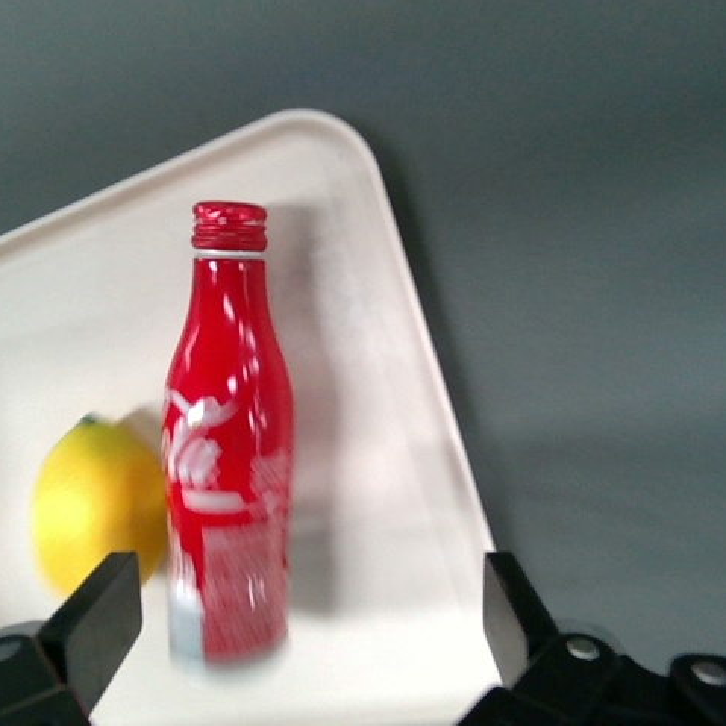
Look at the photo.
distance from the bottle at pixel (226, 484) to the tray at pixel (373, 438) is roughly 2.7 in
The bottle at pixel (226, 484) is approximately 2.0 in in width.
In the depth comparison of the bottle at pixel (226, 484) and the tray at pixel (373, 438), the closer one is the bottle.
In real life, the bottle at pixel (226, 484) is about 6.9 in long.
